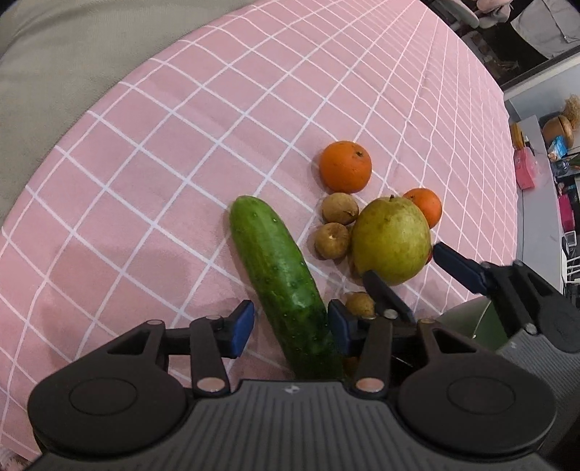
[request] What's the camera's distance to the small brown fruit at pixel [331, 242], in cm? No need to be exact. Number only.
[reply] 20
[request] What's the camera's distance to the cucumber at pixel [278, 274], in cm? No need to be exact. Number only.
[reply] 16
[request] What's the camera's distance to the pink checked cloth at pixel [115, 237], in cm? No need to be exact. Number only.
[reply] 16
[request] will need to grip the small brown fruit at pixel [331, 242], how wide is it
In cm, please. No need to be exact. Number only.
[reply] 3
